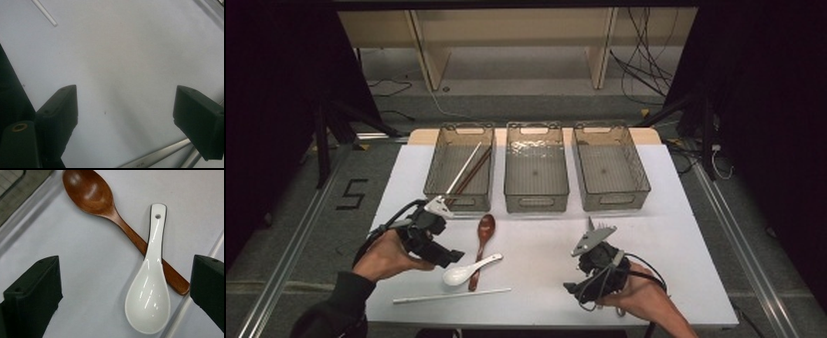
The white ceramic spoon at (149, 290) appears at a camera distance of 0.178 m.
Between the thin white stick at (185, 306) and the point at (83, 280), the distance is 0.110 m.
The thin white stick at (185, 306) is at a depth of 0.186 m.
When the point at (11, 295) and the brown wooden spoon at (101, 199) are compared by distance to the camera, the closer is the point at (11, 295).
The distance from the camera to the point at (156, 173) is 0.212 m.
